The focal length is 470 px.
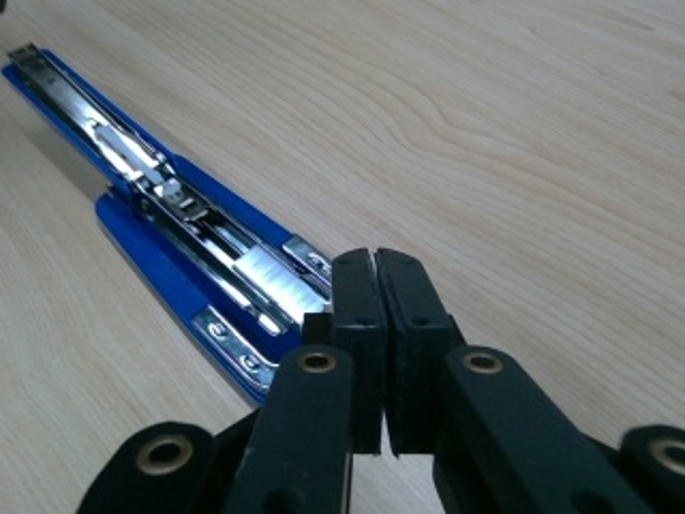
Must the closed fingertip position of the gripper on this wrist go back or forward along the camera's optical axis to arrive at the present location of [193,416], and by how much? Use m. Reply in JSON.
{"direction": "forward", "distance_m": 0.049}

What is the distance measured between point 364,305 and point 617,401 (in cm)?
12.9

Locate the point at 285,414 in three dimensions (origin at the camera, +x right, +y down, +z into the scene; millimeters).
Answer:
(-7, 20, 58)

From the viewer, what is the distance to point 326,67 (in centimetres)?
27.7

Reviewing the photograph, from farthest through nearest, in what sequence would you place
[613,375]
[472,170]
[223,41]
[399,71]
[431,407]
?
[223,41] → [399,71] → [472,170] → [613,375] → [431,407]

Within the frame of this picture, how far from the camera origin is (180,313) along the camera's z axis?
0.17 meters

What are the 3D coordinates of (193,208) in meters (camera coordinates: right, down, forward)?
(-0.057, -0.018, 0.175)

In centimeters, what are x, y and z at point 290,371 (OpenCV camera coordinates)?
(-0.8, 1.7, 6.7)

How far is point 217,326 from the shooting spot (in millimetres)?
165

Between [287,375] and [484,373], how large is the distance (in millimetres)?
28

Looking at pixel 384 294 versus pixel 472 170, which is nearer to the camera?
pixel 384 294

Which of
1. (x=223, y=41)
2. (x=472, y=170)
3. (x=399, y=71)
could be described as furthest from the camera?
(x=223, y=41)

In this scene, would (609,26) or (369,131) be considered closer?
(369,131)

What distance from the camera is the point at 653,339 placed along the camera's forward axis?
6.90 inches

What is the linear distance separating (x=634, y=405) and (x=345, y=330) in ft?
0.45

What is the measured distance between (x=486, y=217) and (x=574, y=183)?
0.161 feet

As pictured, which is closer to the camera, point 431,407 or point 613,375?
point 431,407

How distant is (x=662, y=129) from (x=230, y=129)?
0.22 m

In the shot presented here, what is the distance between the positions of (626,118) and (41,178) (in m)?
0.30

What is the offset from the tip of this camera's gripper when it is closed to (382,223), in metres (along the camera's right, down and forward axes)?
(0.011, -0.021, 0.097)

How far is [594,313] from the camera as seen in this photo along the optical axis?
18.2 cm

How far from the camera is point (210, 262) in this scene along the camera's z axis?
0.17 metres

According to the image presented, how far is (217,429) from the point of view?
0.521ft

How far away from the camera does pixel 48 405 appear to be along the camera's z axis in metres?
0.17

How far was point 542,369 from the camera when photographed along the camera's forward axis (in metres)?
0.17

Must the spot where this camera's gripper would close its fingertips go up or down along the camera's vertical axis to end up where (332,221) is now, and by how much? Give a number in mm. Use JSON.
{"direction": "up", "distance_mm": 22}

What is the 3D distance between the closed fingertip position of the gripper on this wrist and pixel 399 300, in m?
0.03
